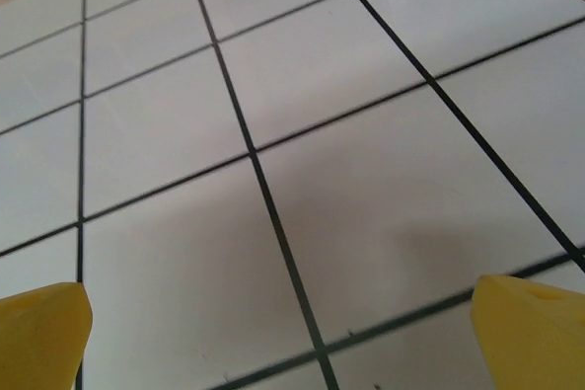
the tile at (x=161, y=27) approach depth from the fingertips (centimeters)	23.8
Image-frame vertical shift to point the fingers at the tile at (x=161, y=27)	up
the tile at (x=161, y=27) L/R of the jaws	left
